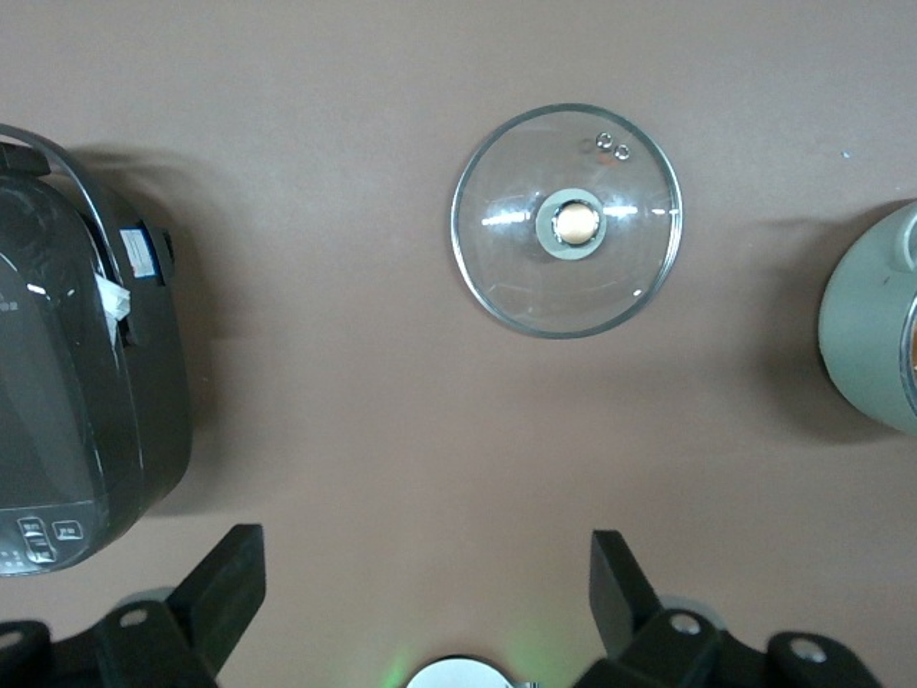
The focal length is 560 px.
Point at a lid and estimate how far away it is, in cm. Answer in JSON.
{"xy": [568, 201], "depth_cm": 53.3}
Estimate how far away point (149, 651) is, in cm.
9.3
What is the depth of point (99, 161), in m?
0.577
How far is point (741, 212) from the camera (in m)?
0.582
